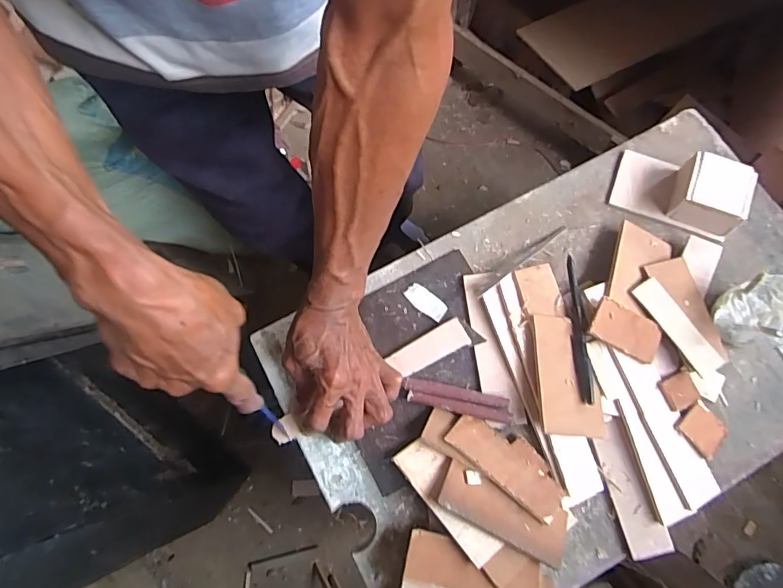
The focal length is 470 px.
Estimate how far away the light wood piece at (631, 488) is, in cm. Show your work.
Endpoints: (607, 421), (657, 556)
True size ≈ 13.4 cm
Size in pixels = √((657 − 607)² + (556 − 421)²) = 144 px
Distance from the camera = focal length × true size / size in pixels = 470 × 13.4 / 144 = 43.7 cm
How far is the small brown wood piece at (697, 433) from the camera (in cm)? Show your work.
Endpoints: (685, 413), (718, 447)
True size ≈ 4.6 cm
Size in pixels = √((718 − 685)² + (447 − 413)²) = 47 px
Distance from the camera = focal length × true size / size in pixels = 470 × 4.6 / 47 = 46.0 cm
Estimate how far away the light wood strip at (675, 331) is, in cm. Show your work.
Endpoints: (639, 283), (716, 371)
True size ≈ 11.3 cm
Size in pixels = √((716 − 639)² + (371 − 283)²) = 117 px
Distance from the camera = focal length × true size / size in pixels = 470 × 11.3 / 117 = 45.4 cm
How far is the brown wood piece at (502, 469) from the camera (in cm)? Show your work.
Endpoints: (455, 423), (558, 510)
True size ≈ 12.4 cm
Size in pixels = √((558 − 455)² + (510 − 423)²) = 135 px
Distance from the camera = focal length × true size / size in pixels = 470 × 12.4 / 135 = 43.2 cm
